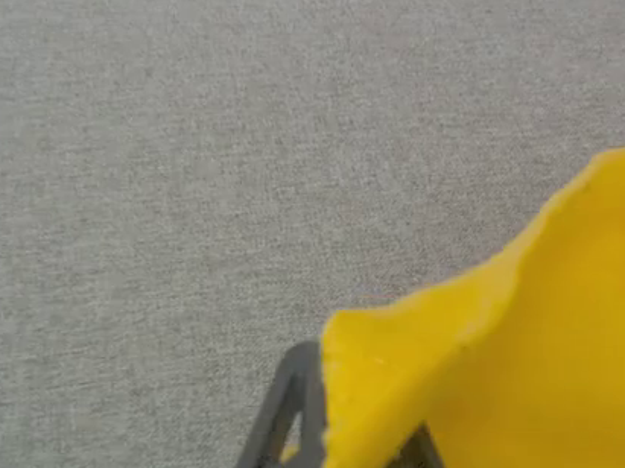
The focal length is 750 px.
Query: Give me the depth of the point at <341, 421>.
(1) 7.9cm
(2) 4.8cm
(3) 2.9cm
Result: 1
Query: How far is the point at <479, 208> from me, looking through this camera?
(1) 2.7cm
(2) 20.9cm
(3) 5.4cm
(4) 10.6cm
Result: 2
Query: Please determine whether the point at <406, 432> is closer to the camera than the point at <92, 283>.
(1) Yes
(2) No
Result: 1
Query: how far away is the point at <90, 414> from the camera in this shot
(1) 4.3cm
(2) 34.8cm
(3) 17.4cm
(4) 8.7cm
Result: 3
Query: i need the depth for the point at <231, 25>
(1) 27.8cm
(2) 13.2cm
Result: 1
Query: Compute the norm of the vector from the point at <479, 208> to the point at <90, 414>.
(1) 50.5cm
(2) 18.7cm
(3) 30.7cm
(4) 11.4cm
Result: 4
Query: Could you estimate how far the point at <449, 96> is from the camera?
(1) 60.0cm
(2) 24.2cm
(3) 15.4cm
(4) 38.1cm
Result: 2
Query: Calculate the distance from the point at <449, 96> to the point at <92, 283>.
(1) 19.7cm
(2) 31.5cm
(3) 12.4cm
(4) 7.8cm
Result: 3
